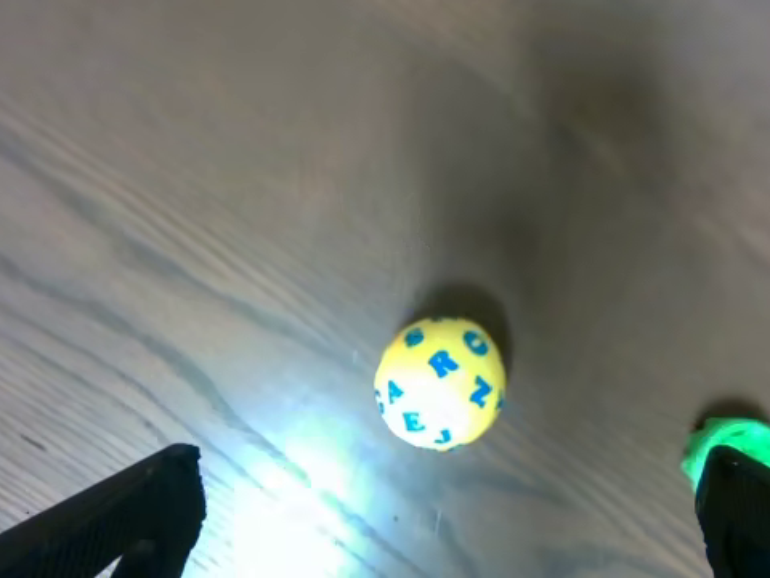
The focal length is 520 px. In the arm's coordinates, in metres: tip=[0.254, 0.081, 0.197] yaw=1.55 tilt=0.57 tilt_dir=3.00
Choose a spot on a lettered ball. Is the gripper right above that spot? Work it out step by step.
Lettered ball: pixel (441, 378)
Spot straight below the gripper: (416, 398)
Gap right in the picture ≈ 0.012 m
Gap up in the picture ≈ 0.009 m
Picture right, in the arm's axes = (cos(yaw), sin(yaw)) = (cos(1.55), sin(1.55)) = (0.021, 1.000)
Picture up, in the arm's axes = (-sin(yaw), cos(yaw)) = (-1.000, 0.021)
Move = gap right · picture right + gap up · picture up = 0.012 · (0.021, 1.000) + 0.009 · (-1.000, 0.021) = (-0.009, 0.012) m
Goal = tip + move = (0.254, 0.081) + (-0.009, 0.012) = (0.245, 0.093) m
Length of the move = √((-0.009)² + 0.012²) = 0.015 m
Lined up (within 0.02 m)? 0.015 < 0.02, so yes
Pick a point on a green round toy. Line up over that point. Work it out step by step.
Green round toy: pixel (751, 435)
Spot straight below the gripper: (416, 398)
Gap right in the picture ≈ 0.186 m
Gap up in the picture ≈ -0.024 m
Picture right, in the arm's axes = (cos(yaw), sin(yaw)) = (cos(1.55), sin(1.55)) = (0.021, 1.000)
Picture up, in the arm's axes = (-sin(yaw), cos(yaw)) = (-1.000, 0.021)
Move = gap right · picture right + gap up · picture up = 0.186 · (0.021, 1.000) + (-0.024) · (-1.000, 0.021) = (0.028, 0.185) m
Goal = tip + move = (0.254, 0.081) + (0.028, 0.185) = (0.282, 0.266) m
Length of the move = √(0.028² + 0.185²) = 0.187 m
Already lined up (within 0.02 m)? 0.187 ≥ 0.02, so no
